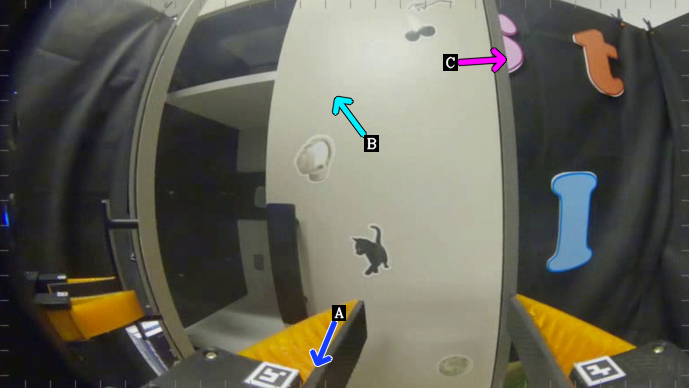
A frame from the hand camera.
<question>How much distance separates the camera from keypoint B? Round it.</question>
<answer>12 inches</answer>
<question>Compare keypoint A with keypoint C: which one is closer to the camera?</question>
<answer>keypoint A</answer>
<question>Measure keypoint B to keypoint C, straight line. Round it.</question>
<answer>8 inches</answer>
